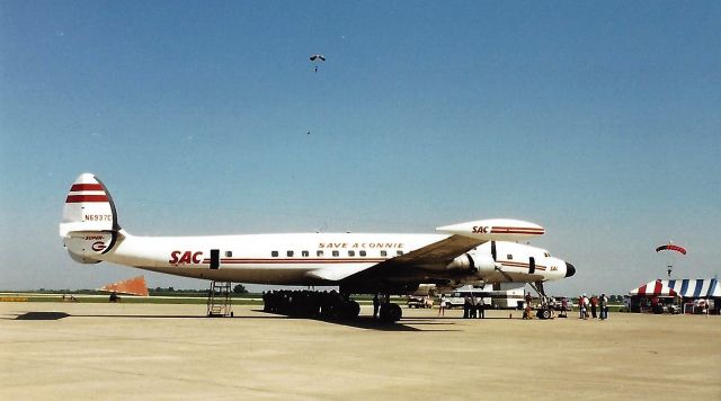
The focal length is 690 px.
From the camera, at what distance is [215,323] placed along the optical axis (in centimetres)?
2956

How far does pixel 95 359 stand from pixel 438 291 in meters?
24.5

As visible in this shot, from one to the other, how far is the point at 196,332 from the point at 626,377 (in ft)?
49.9

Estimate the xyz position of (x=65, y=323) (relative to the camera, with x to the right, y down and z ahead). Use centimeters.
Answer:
(-1203, 504, 2833)

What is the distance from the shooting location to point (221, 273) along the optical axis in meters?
33.7

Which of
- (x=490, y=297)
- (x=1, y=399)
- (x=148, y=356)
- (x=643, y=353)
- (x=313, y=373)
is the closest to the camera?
(x=1, y=399)

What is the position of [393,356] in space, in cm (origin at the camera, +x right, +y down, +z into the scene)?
(83, 388, 1725)

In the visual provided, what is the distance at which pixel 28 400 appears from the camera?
9.97 metres

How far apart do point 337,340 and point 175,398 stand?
11.7m

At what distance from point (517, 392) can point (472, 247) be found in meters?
18.3

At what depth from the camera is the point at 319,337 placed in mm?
23156

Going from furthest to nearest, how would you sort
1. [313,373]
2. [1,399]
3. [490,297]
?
1. [490,297]
2. [313,373]
3. [1,399]

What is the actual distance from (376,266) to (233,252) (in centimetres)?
740

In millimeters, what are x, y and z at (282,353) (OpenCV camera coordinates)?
(-1987, 3875, 17609)

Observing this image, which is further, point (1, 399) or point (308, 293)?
point (308, 293)

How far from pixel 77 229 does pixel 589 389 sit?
86.8 ft

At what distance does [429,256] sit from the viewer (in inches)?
1181

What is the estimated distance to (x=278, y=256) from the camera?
3422cm

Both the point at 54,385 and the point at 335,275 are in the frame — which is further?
the point at 335,275

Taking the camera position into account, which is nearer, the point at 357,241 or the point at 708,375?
the point at 708,375

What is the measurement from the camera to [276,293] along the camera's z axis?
1695 inches

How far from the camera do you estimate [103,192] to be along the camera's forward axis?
32938 mm

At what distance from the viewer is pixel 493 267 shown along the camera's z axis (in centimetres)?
3300
